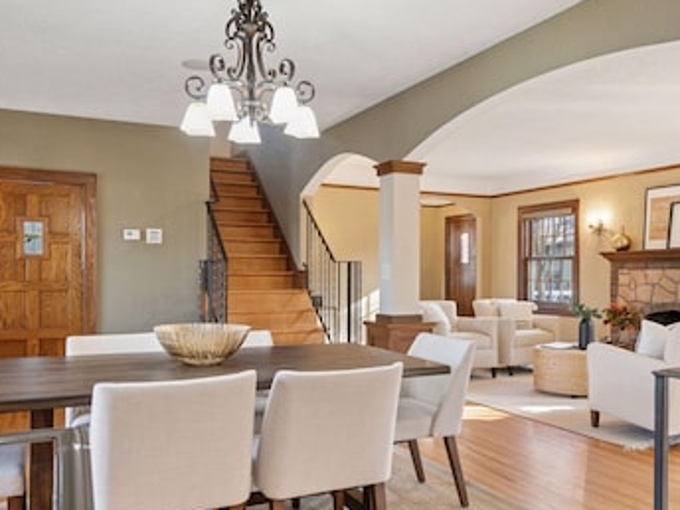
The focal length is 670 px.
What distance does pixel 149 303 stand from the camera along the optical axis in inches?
253

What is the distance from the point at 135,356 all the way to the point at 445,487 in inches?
68.5

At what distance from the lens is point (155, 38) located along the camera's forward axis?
4.09 m

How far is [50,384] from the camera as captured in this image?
8.13ft

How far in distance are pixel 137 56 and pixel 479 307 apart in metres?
5.58

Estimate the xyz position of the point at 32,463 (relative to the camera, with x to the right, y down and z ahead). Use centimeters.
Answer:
(-105, 72, 234)

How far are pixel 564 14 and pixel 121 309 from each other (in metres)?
4.59

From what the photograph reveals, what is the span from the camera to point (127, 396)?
1997mm

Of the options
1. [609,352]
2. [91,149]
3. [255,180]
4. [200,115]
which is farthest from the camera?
[255,180]

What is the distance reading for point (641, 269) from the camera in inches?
300

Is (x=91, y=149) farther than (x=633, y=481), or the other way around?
(x=91, y=149)

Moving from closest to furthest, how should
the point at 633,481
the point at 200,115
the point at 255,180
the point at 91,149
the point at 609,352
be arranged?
the point at 200,115, the point at 633,481, the point at 609,352, the point at 91,149, the point at 255,180

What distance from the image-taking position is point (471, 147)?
7383mm

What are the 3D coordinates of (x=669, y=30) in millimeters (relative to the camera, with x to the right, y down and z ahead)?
(1443, -978, 2906)

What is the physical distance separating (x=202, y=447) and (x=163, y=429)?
0.50ft

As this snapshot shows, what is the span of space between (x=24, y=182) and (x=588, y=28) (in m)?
4.83

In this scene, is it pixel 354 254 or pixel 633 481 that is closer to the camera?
pixel 633 481

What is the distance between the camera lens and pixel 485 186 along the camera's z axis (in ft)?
33.1

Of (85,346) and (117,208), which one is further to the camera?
(117,208)

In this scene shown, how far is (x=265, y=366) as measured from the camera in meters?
2.91

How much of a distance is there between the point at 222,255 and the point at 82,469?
5.47m

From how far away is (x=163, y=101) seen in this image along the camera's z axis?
562 centimetres

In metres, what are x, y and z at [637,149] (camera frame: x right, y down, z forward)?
(3.27, -1.15, 7.24)
